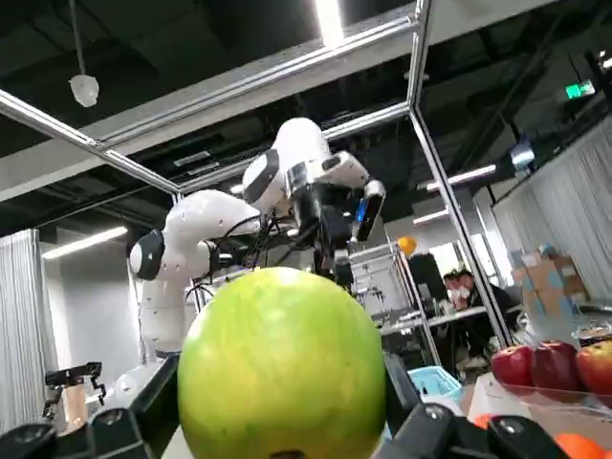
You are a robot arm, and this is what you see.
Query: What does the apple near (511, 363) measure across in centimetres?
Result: about 6.4 cm
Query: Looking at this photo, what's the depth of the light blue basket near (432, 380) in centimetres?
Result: about 96.0 cm
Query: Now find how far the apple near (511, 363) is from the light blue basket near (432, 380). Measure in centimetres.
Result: about 39.9 cm
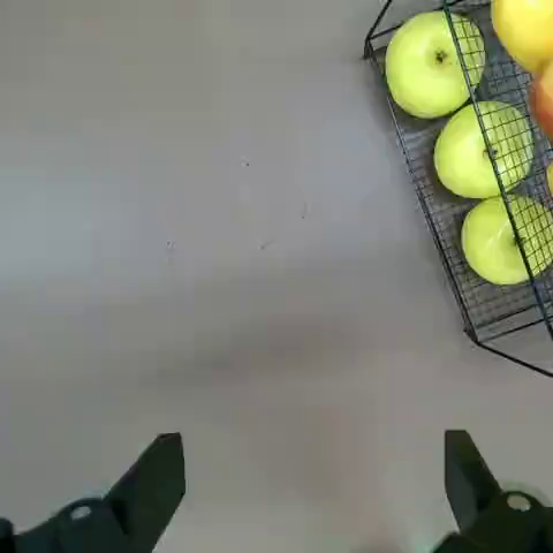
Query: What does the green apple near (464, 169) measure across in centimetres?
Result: about 10.7 cm
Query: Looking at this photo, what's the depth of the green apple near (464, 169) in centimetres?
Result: about 49.8 cm
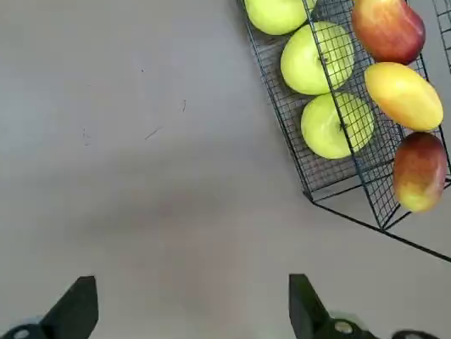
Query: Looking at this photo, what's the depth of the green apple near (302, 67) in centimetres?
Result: about 49.0 cm
